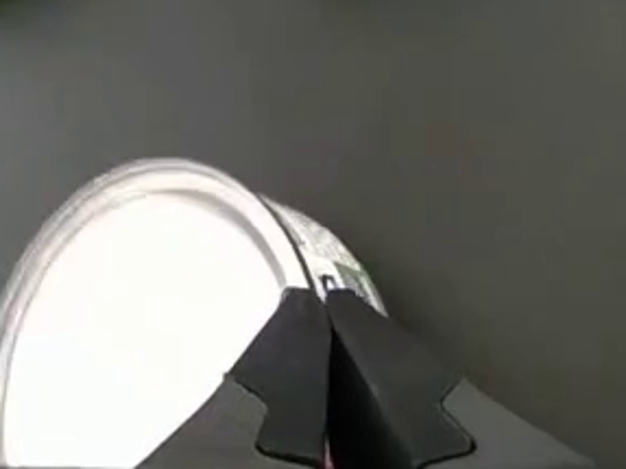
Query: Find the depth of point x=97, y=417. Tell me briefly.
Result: 13.9 centimetres, roughly.
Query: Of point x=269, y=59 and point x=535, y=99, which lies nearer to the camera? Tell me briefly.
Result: Point x=535, y=99, by the look of it.
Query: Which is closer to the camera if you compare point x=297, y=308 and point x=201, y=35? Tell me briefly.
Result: point x=297, y=308
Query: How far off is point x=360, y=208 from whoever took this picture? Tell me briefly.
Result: Approximately 17.3 centimetres.
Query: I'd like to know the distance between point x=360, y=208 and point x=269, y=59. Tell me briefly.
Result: approx 5.4 centimetres
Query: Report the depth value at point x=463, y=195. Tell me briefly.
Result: Roughly 16.6 centimetres.
